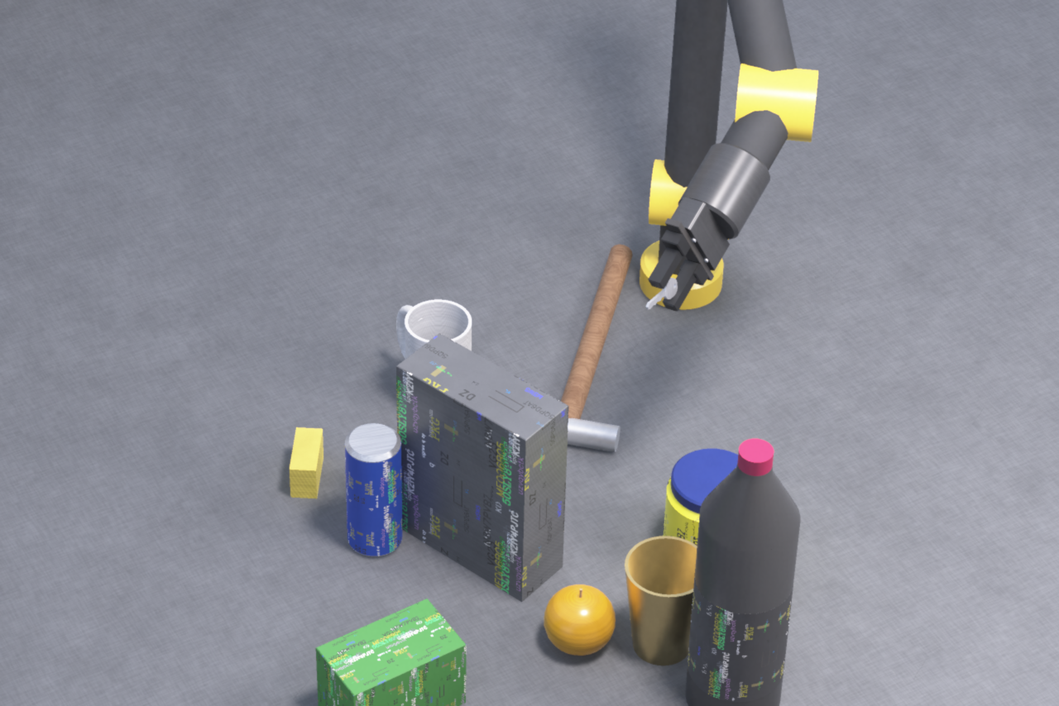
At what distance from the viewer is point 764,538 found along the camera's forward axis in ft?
8.367

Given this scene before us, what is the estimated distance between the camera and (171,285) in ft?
10.374

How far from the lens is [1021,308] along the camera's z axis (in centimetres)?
316.0

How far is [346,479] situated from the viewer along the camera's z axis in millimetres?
2818

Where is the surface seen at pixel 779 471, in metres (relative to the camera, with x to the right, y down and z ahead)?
(0.250, 0.119, 2.964)

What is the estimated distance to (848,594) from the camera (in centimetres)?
283.8

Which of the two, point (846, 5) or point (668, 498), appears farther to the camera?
point (846, 5)

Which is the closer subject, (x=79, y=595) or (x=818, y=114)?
(x=79, y=595)

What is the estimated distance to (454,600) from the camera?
9.260 ft

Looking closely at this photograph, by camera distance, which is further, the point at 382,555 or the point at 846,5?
the point at 846,5

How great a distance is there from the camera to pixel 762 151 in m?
2.759

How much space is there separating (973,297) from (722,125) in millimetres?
392

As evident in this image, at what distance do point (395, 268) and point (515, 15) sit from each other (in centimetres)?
49.2

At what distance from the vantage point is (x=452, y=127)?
11.089ft

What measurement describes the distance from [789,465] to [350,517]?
45.4 centimetres

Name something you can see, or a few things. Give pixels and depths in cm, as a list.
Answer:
- key (666, 293): 272.9 cm
- block (306, 463): 290.5 cm

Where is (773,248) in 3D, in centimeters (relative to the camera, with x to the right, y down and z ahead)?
(26.5, -11.4, 322.8)

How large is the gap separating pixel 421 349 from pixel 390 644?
28.6 cm
